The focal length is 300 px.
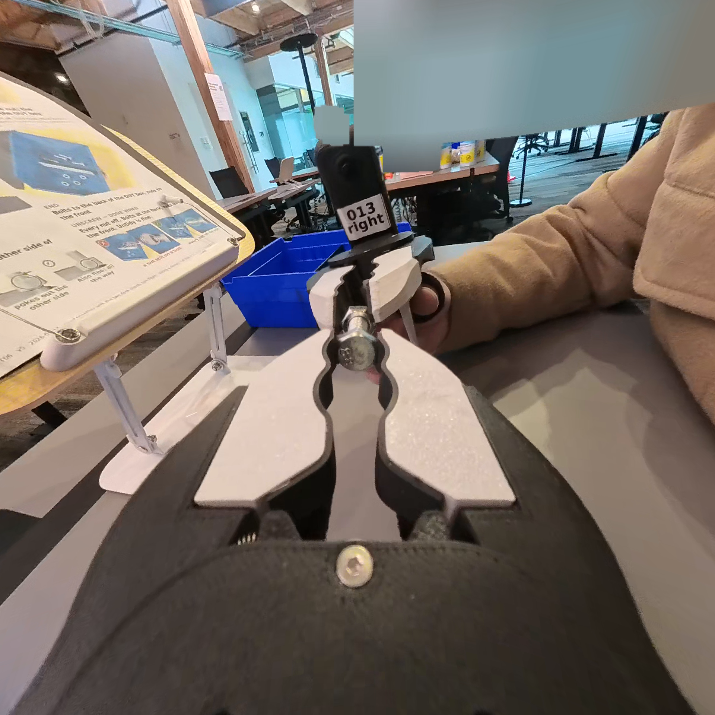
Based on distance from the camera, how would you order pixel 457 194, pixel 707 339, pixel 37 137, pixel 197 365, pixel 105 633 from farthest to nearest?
pixel 457 194, pixel 197 365, pixel 37 137, pixel 707 339, pixel 105 633

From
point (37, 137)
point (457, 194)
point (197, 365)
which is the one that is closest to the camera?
point (37, 137)

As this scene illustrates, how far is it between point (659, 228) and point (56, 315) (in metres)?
0.468

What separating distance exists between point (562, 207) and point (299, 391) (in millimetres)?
423

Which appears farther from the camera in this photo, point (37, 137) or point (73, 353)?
point (37, 137)

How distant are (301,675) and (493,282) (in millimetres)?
354

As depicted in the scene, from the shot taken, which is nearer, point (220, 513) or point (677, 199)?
point (220, 513)

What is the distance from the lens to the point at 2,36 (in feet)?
12.694

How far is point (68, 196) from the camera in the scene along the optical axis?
0.887 ft

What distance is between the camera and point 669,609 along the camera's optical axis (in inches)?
6.66

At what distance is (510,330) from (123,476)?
19.29 inches

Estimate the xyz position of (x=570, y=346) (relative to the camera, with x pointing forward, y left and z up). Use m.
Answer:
(0.354, -0.252, 0.013)

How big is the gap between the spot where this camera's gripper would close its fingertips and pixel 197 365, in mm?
431

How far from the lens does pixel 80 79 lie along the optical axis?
4919 mm

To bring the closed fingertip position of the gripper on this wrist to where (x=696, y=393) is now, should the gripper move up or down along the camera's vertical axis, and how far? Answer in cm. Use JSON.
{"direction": "down", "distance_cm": 3.9}

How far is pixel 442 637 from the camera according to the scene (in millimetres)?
42

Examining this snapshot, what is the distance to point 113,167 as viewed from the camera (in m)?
0.322

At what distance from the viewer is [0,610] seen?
0.782 feet

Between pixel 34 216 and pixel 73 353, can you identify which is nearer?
pixel 73 353

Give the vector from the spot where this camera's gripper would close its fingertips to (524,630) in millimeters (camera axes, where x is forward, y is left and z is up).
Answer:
(-100, -24, -49)

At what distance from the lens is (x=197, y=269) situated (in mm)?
285

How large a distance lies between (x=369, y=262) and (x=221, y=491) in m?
0.198

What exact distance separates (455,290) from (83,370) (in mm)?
325

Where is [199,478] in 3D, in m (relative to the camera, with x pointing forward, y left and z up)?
(0.067, 0.035, -0.027)

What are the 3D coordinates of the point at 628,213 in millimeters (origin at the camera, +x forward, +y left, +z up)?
(311, -282, 150)

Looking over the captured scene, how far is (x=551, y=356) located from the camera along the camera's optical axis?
1.138 feet

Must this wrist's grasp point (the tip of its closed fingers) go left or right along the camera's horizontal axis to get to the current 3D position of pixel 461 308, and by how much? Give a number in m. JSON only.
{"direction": "right", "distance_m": 0.113}
